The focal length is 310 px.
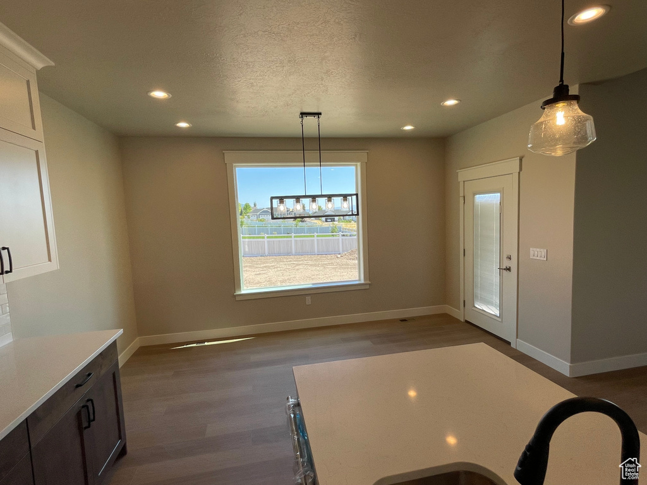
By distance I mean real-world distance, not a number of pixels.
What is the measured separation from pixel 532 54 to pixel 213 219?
371 centimetres

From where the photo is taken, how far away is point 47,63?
79.3 inches

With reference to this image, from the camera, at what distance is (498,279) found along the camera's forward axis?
12.9 feet

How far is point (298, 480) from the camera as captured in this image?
1052 mm

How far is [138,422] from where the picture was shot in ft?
8.59

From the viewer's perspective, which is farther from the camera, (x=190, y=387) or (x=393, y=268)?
(x=393, y=268)

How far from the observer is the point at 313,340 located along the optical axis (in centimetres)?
416

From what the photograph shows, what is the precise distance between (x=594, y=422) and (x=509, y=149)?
3.23 metres

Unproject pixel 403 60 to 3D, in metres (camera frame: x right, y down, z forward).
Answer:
(0.56, -1.27, 2.19)

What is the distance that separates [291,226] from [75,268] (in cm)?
259

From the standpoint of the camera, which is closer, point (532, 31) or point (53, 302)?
point (532, 31)

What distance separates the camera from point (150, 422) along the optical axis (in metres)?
2.61

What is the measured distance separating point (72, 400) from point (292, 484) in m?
1.36

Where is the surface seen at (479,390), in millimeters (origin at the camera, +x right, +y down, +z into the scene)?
(680, 644, 1364)

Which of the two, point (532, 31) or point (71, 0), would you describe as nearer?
point (71, 0)

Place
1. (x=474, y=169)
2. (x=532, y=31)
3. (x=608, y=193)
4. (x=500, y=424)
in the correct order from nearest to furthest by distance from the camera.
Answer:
(x=500, y=424), (x=532, y=31), (x=608, y=193), (x=474, y=169)

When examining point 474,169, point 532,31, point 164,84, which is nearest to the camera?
point 532,31

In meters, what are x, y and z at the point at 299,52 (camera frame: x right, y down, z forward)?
(-0.15, -1.23, 2.03)

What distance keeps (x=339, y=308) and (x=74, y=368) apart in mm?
3458

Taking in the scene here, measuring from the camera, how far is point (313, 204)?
3.22m

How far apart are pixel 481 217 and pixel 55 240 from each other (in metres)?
4.42

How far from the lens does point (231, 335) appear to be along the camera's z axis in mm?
4387

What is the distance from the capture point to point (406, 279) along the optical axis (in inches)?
193
